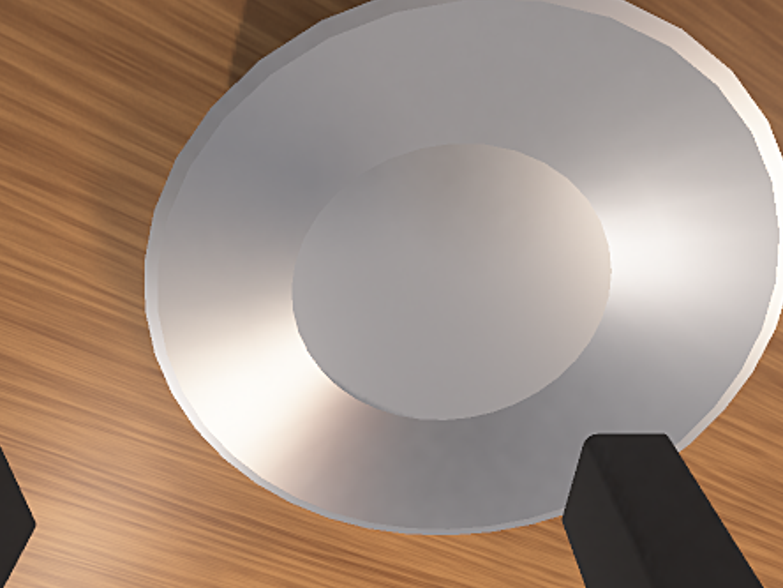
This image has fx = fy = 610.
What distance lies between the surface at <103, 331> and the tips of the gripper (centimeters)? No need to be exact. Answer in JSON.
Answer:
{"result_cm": 10}
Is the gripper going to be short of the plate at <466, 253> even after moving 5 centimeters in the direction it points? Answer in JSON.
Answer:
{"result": true}
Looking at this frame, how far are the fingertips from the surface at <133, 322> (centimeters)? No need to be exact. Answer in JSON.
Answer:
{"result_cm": 9}
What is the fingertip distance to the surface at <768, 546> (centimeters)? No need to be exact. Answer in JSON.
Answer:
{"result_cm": 21}
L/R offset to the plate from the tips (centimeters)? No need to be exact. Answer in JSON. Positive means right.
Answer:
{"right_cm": 4}
